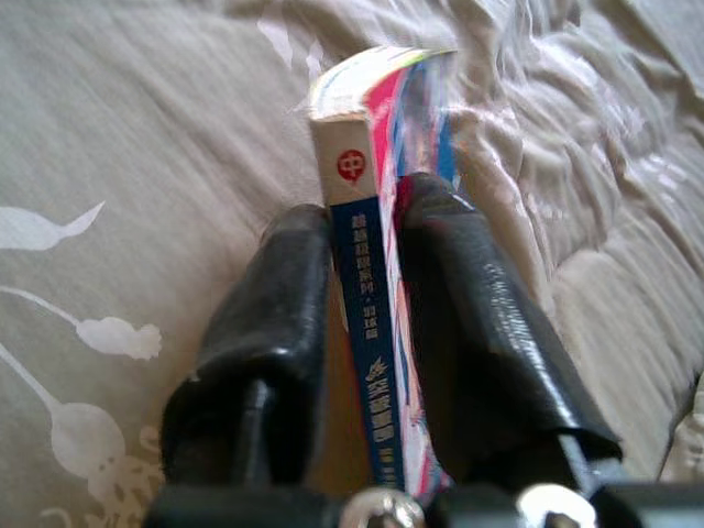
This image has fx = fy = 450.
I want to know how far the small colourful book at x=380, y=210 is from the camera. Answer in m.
About 0.084 meters.
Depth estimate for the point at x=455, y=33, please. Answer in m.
Roughly 0.277 meters.
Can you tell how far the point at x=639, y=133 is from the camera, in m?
Maybe 0.368 meters.
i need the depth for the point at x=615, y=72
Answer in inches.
Estimated at 14.6 inches.
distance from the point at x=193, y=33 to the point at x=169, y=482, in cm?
Around 19.9 centimeters.
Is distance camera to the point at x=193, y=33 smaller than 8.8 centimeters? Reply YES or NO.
NO
